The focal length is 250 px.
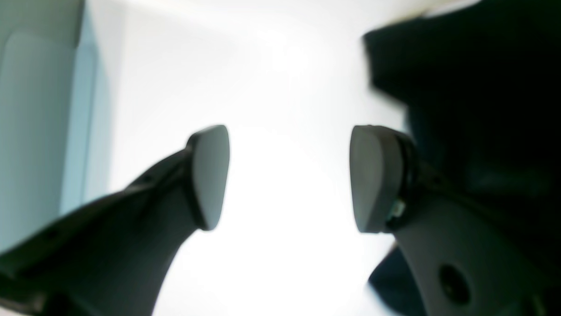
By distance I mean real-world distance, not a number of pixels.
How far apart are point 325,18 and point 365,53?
0.175ft

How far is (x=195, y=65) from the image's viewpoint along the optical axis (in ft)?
1.042

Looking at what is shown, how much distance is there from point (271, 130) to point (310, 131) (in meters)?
0.043

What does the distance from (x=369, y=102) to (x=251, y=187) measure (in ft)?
0.471

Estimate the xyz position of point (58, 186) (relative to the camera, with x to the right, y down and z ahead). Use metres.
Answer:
(-0.374, 0.049, 0.439)

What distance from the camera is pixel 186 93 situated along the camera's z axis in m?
0.324

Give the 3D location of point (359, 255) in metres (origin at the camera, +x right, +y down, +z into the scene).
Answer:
(0.065, 0.081, 0.206)

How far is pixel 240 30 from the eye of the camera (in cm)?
28.5

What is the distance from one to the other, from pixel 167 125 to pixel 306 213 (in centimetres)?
22.4

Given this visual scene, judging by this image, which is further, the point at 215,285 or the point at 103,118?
the point at 103,118

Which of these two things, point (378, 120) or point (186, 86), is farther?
point (186, 86)

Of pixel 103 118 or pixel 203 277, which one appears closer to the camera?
pixel 203 277

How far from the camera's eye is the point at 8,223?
39.1 centimetres

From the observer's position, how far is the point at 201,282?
29.2cm

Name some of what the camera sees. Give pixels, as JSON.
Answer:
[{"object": "T-shirt", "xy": [492, 80]}]

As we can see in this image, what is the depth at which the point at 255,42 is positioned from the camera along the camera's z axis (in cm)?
27.4

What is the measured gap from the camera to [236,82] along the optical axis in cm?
28.5

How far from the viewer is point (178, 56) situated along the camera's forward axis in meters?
0.334
